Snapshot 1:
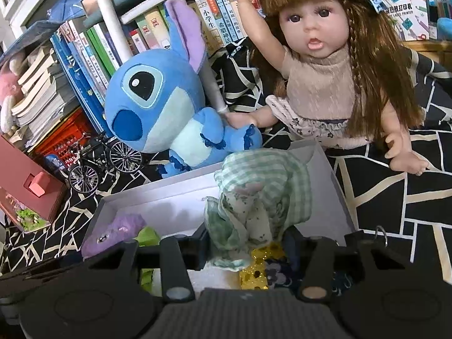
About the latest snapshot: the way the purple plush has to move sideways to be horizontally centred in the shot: right.
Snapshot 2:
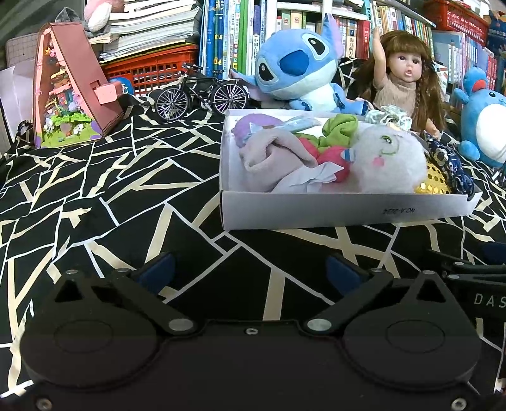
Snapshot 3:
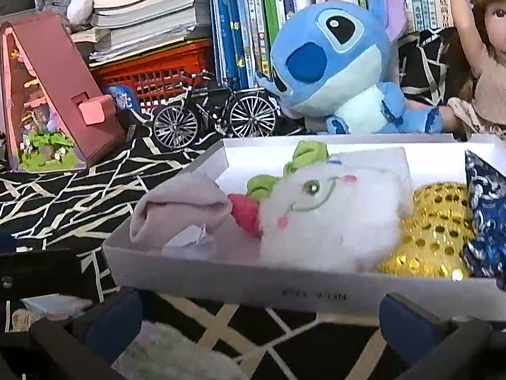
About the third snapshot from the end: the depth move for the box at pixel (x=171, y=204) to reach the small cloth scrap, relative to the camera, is closer
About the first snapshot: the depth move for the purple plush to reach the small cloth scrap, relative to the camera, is closer
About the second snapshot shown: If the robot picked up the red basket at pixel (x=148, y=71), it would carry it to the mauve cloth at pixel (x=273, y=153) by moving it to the right in the frame.
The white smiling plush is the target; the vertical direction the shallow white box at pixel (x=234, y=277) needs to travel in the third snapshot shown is up.
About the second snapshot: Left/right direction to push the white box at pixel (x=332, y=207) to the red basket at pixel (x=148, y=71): left.
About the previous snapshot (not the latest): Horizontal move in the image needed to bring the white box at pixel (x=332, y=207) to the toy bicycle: left.
